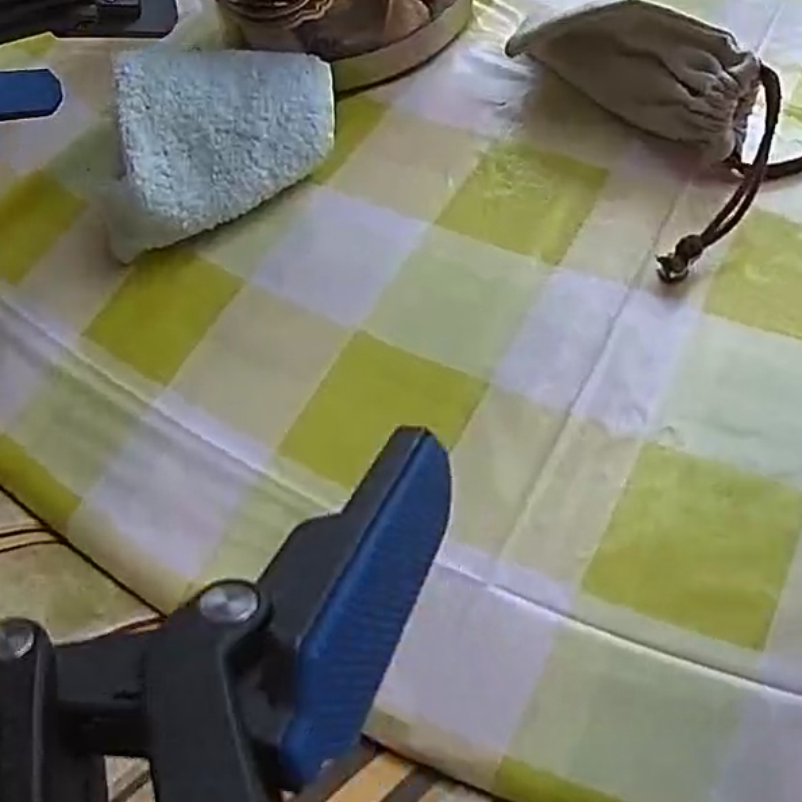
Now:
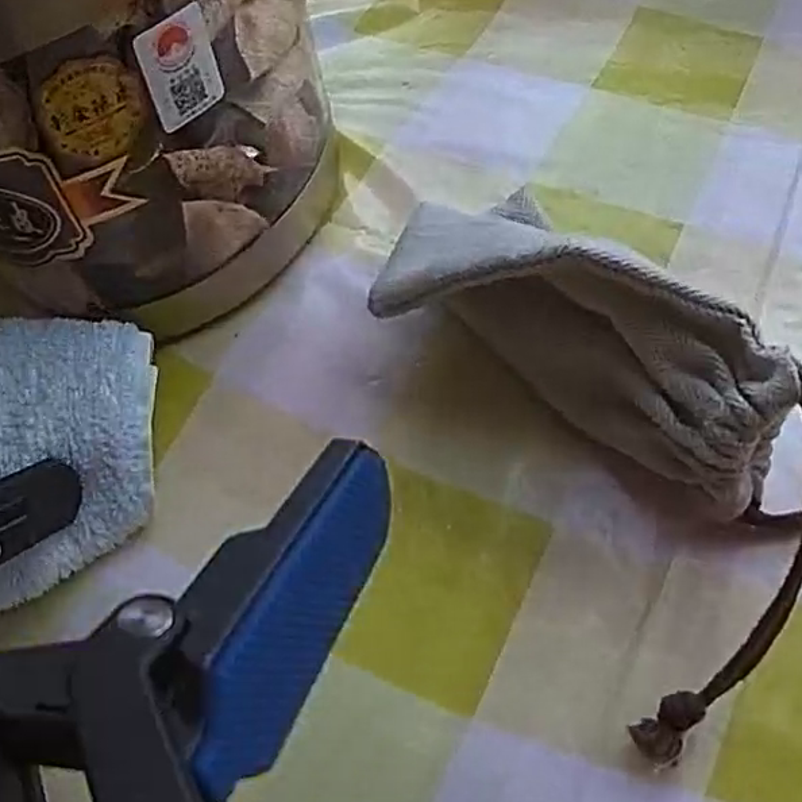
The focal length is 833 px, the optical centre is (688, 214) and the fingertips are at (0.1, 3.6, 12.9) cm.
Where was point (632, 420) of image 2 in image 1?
[662, 105]
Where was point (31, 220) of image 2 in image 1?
out of view
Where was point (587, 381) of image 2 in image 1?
[635, 89]
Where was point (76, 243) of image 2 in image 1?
[320, 6]
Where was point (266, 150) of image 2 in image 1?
out of view
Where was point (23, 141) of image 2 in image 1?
out of view
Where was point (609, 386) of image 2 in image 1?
[649, 88]
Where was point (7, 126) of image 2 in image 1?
out of view
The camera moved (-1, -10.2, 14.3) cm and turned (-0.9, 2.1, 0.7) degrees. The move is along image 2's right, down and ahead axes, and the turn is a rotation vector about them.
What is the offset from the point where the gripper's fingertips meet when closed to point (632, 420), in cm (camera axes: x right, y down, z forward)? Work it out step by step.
Match in image 1: (662, 105)
Lens distortion: small
With the camera's turn undone = (662, 105) rotated by (0.9, -2.1, -0.7) degrees = (630, 92)
Disparity in y = 92 - 420 = -328 px
Pixels from centre = 92 - 214 = -122 px
Depth = (focal length * move down - pixels from centre * move ahead) / disparity = (833 * (-10.2) - (-122) * 14.3) / (-328) = (-8496.6 - (-1744.6)) / (-328) = -6752 / (-328) = 20.6 cm
Right of the camera = (x - centre x) * depth / focal length = (632 - 688) * 20.6 / 833 = -1.4 cm
Down from the camera = (y - centre y) * depth / focal length = (420 - 214) * 20.6 / 833 = 5.1 cm
From the fingertips = (right, down, depth) - fingertips = (-1.4, 5.1, 20.6) - (0.1, 3.6, 12.9) = (-1.5, 1.5, 7.7) cm
Between the fingers? no
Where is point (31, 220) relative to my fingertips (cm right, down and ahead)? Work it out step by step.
Match in image 1: out of view, so can't triangulate
Depth: about 17.0 cm
Right of the camera: about -17.4 cm
Down from the camera: about 0.2 cm
From the fingertips = (right, down, depth) - fingertips = (-17.4, 0.2, 17.0) - (0.1, 3.6, 12.9) = (-17.5, -3.4, 4.1) cm
Between the fingers? no
